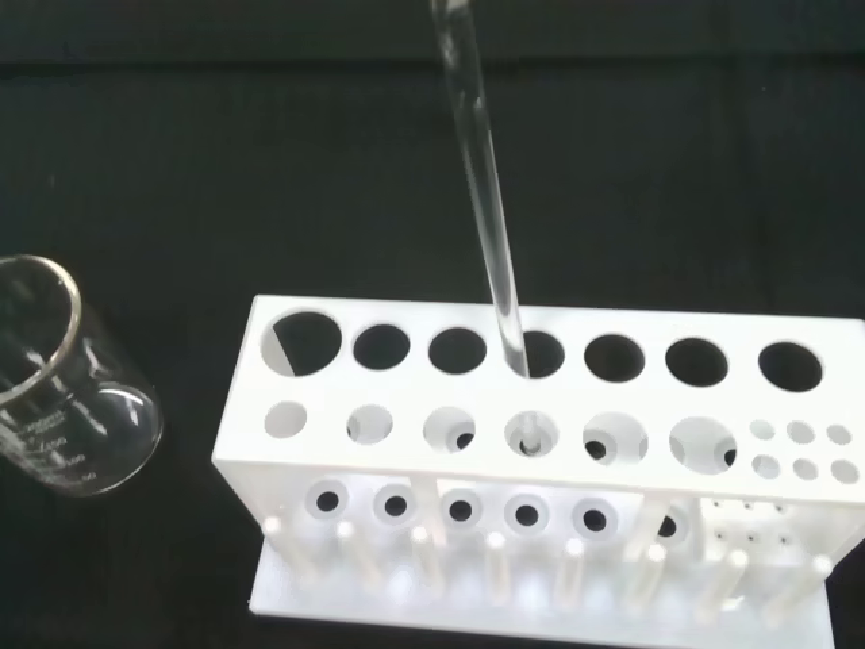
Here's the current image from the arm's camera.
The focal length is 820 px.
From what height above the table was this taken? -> The camera is at 34.9 cm.
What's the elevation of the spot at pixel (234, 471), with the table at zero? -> Its height is 7.8 cm.
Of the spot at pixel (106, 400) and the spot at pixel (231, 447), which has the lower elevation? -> The spot at pixel (106, 400) is lower.
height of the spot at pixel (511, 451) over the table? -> Its height is 8.9 cm.
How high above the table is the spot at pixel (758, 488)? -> Its height is 8.9 cm.
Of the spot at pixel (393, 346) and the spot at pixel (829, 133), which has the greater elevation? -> The spot at pixel (393, 346) is higher.
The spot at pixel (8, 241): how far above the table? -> Its height is 0.0 cm.
